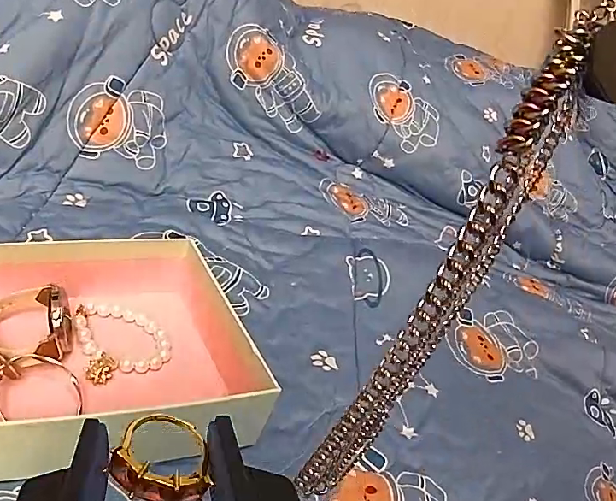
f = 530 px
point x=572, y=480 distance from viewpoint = 37.3 cm.
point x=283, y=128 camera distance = 61.3 cm.
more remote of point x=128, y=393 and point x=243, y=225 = Point x=243, y=225.
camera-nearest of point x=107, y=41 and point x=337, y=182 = Point x=107, y=41.
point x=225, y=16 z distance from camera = 54.1 cm.
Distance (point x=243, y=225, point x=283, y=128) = 16.4 cm.
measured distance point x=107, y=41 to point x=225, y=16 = 14.8 cm.
